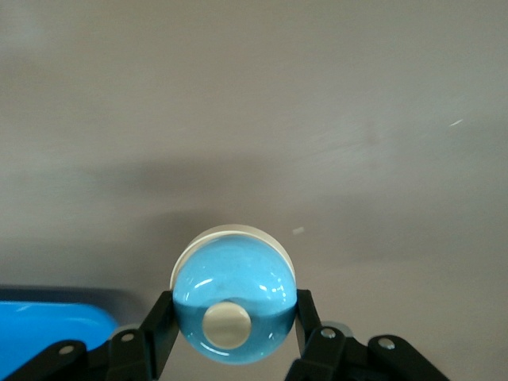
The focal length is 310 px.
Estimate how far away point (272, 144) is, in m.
0.272
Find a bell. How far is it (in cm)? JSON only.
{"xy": [234, 303], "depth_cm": 12.4}
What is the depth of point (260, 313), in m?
0.126
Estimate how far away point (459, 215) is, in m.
0.276
